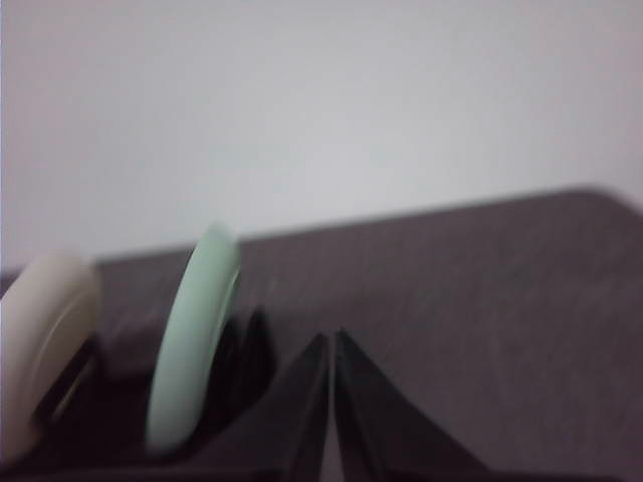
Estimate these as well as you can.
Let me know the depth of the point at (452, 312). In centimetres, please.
52 centimetres
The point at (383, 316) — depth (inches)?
21 inches
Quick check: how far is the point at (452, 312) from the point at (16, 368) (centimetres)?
42 centimetres
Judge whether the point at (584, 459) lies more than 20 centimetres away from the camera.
yep
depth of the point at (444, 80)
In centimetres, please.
69 centimetres
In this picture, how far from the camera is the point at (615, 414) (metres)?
0.37 metres
